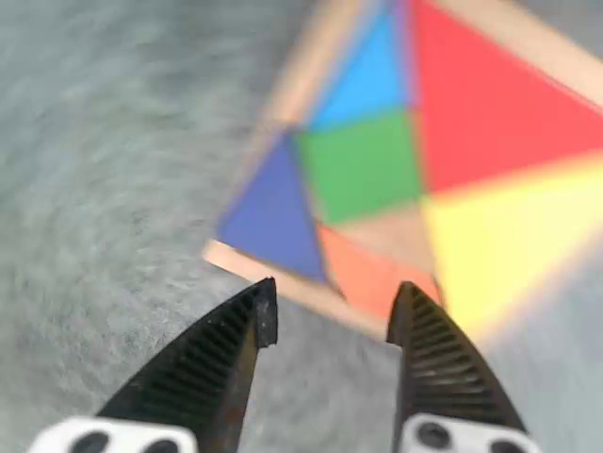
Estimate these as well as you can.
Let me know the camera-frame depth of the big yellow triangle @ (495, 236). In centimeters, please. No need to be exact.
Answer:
15 cm.
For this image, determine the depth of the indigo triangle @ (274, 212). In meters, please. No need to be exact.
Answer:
0.16 m.
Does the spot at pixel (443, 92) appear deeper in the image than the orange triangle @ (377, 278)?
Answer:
No.
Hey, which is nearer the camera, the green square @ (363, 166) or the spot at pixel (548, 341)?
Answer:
The green square @ (363, 166).
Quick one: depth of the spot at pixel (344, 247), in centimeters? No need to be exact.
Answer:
16 cm.
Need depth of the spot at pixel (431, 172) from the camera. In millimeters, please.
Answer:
139 mm.
